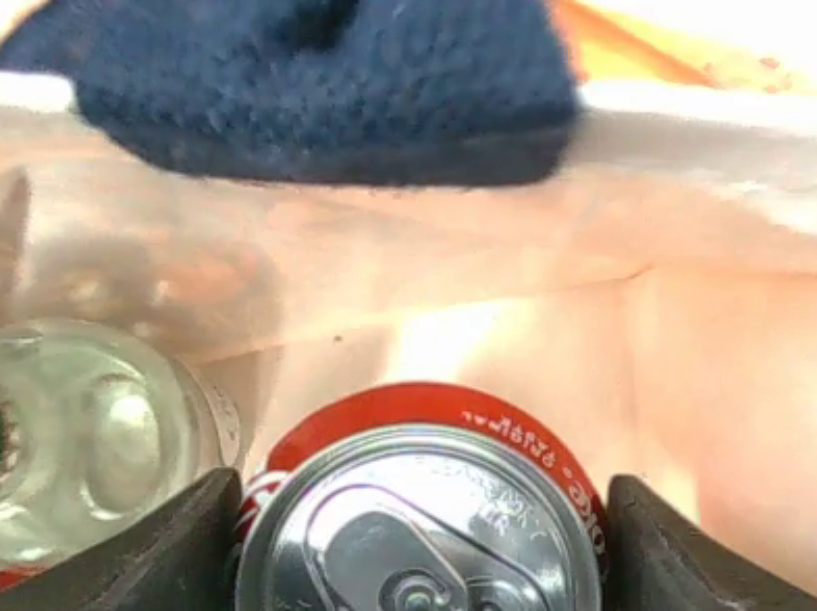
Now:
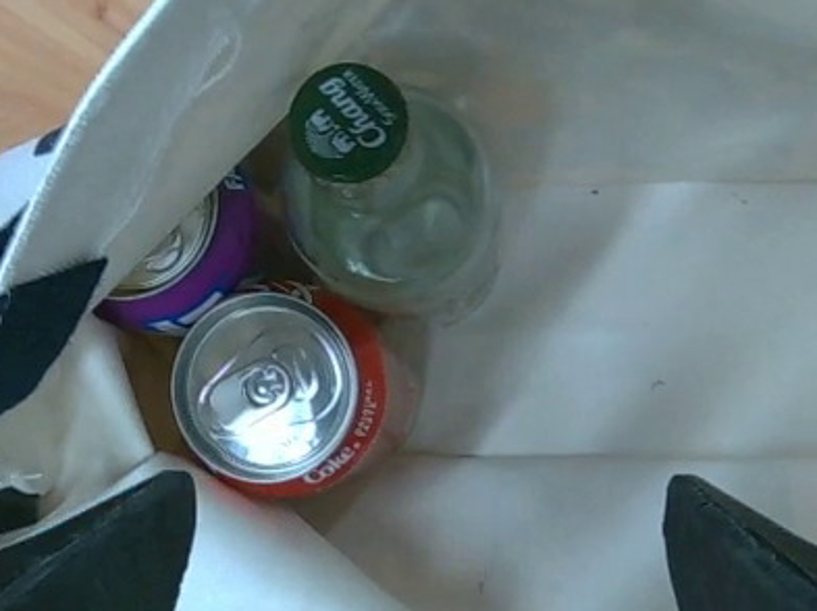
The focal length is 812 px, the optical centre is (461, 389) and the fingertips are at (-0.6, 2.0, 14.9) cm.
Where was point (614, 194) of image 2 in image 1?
[359, 337]
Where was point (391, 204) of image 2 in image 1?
[43, 482]
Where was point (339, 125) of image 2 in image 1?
out of view
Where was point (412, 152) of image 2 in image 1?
[38, 438]
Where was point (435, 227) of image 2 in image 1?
[120, 455]
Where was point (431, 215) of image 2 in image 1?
[108, 449]
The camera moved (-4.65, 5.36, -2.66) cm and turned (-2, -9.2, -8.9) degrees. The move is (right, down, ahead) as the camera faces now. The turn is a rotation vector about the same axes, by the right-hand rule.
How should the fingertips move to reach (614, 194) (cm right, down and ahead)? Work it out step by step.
Same point in image 1: (359, 337)
Lens distortion: small
Corrected for the turn = (359, 337) rotated by (2, 9.2, 8.9) degrees = (501, 304)
Shift in x = 501 - 614 = -113 px
Pixels from centre = 501 - 461 = 40 px
Depth = (focal length · move right - pixels from centre · move ahead) / shift = (812 · (-4.65) - 40 · (-2.66)) / (-113) = (-3775.8 - (-106.4)) / (-113) = -3669.4 / (-113) = 32.5 cm
Right of the camera = (x - centre x) · depth / focal length = (614 - 461) · 32.5 / 812 = 6.1 cm
Down from the camera = (y - centre y) · depth / focal length = (194 - 389) · 32.5 / 812 = -7.8 cm
From the fingertips = (right, down, depth) - fingertips = (6.1, -7.8, 32.5) - (-0.6, 2.0, 14.9) = (6.7, -9.8, 17.6) cm
Would closing now pinch that exact spot? no
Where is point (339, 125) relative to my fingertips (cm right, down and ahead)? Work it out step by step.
Same point in image 1: out of view, so can't triangulate
Estimated depth ≈ 17.6 cm
Right of the camera = (x - centre x) · depth / focal length = (339 - 461) · 17.6 / 812 = -2.6 cm
Down from the camera = (y - centre y) · depth / focal length = (125 - 389) · 17.6 / 812 = -5.7 cm
From the fingertips = (right, down, depth) - fingertips = (-2.6, -5.7, 17.6) - (-0.6, 2.0, 14.9) = (-2.0, -7.7, 2.7) cm
Would closing now pinch that exact spot? no
